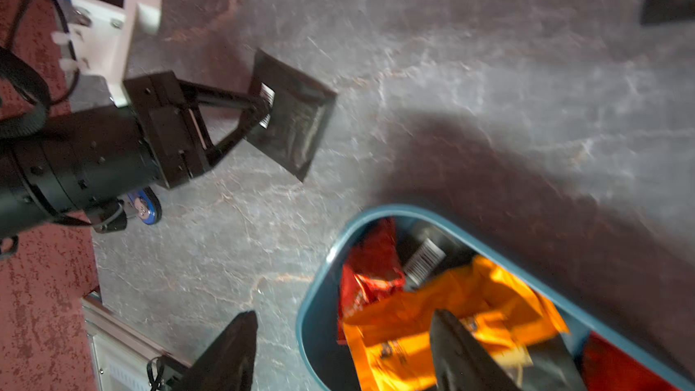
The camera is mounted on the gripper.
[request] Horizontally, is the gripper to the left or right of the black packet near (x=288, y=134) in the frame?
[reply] right
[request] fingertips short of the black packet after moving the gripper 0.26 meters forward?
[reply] No
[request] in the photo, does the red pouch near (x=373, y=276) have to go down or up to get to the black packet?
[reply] up
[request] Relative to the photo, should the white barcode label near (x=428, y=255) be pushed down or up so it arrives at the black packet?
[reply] up
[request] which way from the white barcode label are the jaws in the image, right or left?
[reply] left
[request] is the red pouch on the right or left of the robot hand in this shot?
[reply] right
